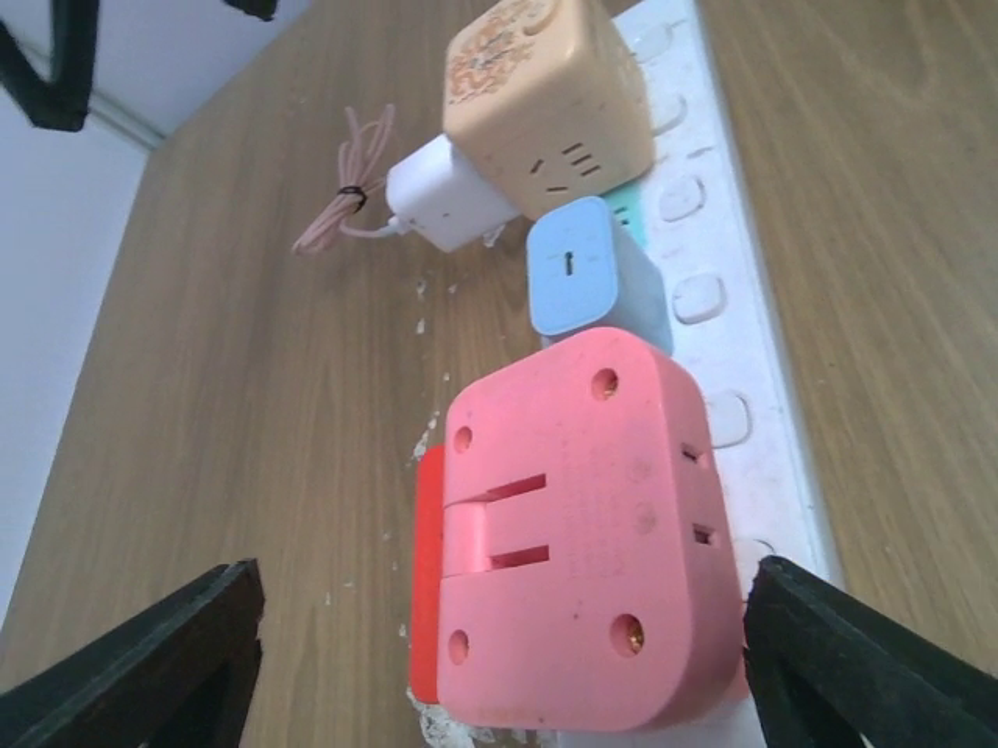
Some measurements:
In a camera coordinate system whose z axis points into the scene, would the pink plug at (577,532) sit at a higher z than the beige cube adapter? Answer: no
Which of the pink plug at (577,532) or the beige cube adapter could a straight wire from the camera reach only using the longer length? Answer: the beige cube adapter
